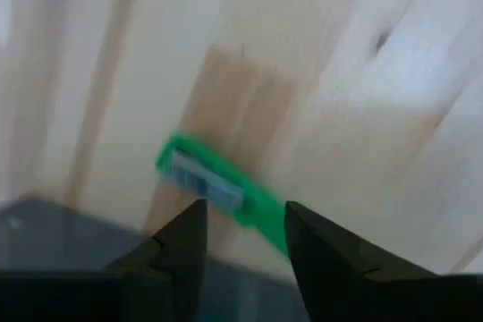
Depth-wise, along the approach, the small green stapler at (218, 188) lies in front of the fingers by 0.007 metres.
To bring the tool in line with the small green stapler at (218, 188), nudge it left.
